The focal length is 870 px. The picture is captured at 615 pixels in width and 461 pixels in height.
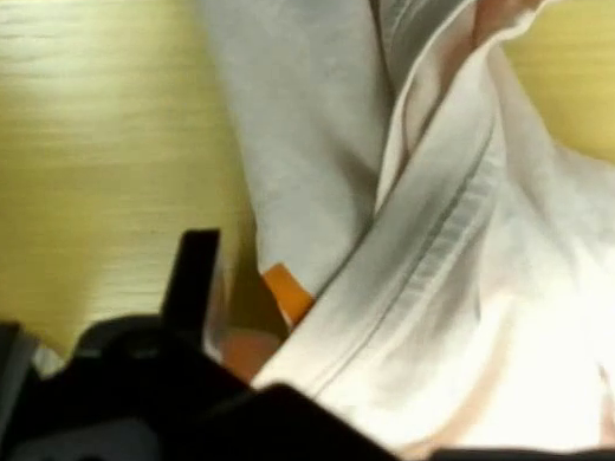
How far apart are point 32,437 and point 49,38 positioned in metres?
0.19

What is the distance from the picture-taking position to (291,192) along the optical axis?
255mm

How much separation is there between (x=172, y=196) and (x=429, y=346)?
105 mm

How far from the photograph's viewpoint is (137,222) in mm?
299

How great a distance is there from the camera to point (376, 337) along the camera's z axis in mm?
243

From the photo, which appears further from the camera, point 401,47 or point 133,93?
point 133,93

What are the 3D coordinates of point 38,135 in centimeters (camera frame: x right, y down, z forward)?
(-8.8, -3.1, 28.2)

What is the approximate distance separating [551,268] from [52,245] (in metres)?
0.17

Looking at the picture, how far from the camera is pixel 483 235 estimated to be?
9.47 inches

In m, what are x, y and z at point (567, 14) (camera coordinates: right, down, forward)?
(0.086, -0.072, 0.284)

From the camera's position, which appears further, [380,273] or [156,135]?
[156,135]

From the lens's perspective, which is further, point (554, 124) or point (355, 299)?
point (554, 124)

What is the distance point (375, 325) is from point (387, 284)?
1.2cm

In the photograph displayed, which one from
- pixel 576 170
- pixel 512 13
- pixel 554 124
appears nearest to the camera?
pixel 512 13

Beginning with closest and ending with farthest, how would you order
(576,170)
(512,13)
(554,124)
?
(512,13), (576,170), (554,124)

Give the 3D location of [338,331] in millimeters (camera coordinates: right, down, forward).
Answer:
(9, 28, 244)

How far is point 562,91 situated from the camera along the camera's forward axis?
29.7 cm

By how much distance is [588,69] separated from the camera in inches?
11.56

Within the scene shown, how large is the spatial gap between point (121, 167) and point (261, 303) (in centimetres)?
7.1

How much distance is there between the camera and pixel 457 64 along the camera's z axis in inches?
9.24

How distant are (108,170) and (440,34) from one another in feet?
0.40

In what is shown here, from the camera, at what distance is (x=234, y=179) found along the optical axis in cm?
29.6

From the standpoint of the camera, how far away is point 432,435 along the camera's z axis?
0.851 feet
